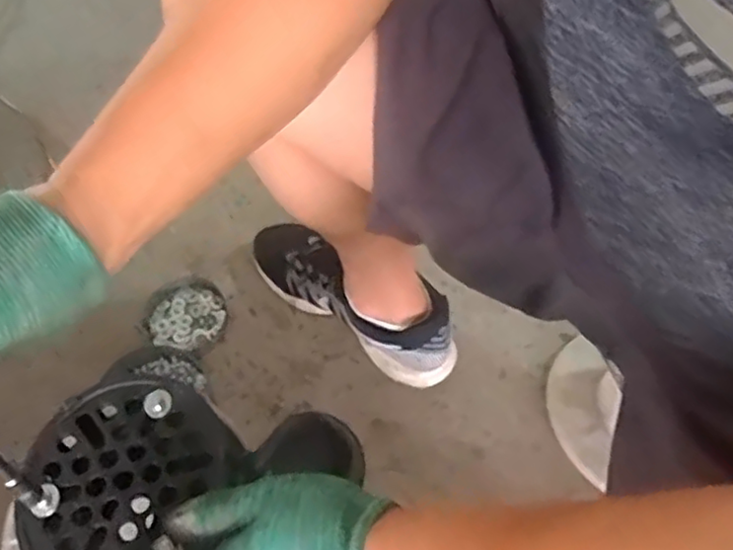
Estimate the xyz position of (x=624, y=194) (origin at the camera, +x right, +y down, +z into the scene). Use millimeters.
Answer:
(117, -39, 302)

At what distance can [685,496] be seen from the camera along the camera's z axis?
0.27 m

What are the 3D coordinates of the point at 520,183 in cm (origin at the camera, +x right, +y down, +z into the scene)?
(10.1, -6.4, 43.1)

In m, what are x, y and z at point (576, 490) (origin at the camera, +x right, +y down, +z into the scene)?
(0.215, 0.220, 0.717)

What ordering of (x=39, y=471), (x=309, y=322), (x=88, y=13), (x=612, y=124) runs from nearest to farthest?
(x=612, y=124) < (x=39, y=471) < (x=309, y=322) < (x=88, y=13)

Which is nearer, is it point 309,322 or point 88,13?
point 309,322

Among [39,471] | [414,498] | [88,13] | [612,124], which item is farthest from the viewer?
[88,13]

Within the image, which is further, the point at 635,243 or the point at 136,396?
the point at 136,396

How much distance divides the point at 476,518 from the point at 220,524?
0.14 metres

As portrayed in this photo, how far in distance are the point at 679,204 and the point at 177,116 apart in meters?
0.23

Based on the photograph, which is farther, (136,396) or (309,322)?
(309,322)

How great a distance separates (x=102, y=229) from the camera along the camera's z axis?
278mm

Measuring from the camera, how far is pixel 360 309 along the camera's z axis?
0.69 metres

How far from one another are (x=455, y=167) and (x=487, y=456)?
1.309 feet

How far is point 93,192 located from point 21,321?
0.06 meters

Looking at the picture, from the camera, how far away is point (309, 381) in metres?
0.77

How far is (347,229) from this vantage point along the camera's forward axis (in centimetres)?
55.2

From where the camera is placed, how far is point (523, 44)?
40.8 cm

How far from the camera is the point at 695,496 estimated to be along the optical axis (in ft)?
0.89

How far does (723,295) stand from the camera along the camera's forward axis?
0.26 meters

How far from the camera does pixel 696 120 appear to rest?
0.828 ft

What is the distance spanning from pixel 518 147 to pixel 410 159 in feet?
0.23

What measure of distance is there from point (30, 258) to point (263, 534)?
0.665 feet
